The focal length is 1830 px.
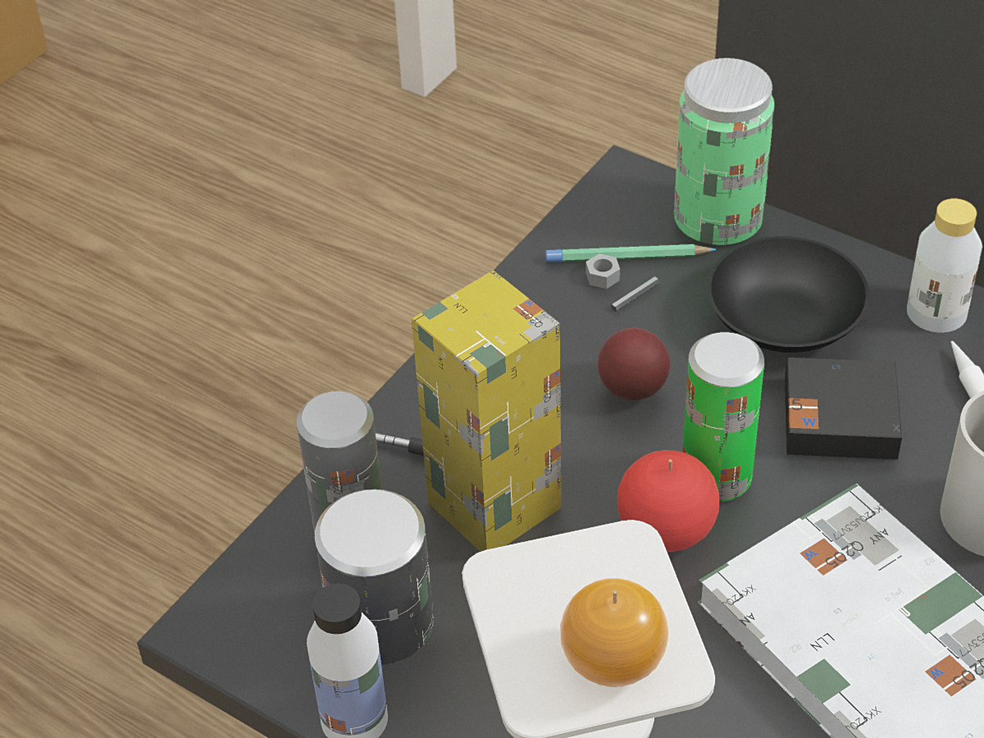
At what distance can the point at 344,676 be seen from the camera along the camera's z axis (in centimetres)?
116.9

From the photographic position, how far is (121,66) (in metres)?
3.123

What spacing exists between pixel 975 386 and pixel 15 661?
1.338 m

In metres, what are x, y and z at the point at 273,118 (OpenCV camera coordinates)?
(-0.360, -0.413, 3.010)

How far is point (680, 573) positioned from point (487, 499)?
0.153m

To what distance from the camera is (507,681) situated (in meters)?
1.140

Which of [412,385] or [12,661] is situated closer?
[412,385]

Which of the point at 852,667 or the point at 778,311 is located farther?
the point at 778,311

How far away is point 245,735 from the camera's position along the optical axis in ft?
7.175

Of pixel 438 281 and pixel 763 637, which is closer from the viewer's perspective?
pixel 763 637

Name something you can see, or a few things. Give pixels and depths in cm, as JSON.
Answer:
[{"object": "bottle", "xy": [346, 666], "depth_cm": 116.3}, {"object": "ball", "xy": [633, 364], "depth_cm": 140.1}]

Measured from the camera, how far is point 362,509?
123.0 cm

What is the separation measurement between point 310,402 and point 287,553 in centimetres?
14.0

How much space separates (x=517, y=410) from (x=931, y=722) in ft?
1.125

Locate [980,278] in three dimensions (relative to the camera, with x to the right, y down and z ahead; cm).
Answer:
(48.1, -8.9, 180.1)

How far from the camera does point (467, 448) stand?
1.266m

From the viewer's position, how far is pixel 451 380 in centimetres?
123.3

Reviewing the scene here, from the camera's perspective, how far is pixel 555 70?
121.10 inches
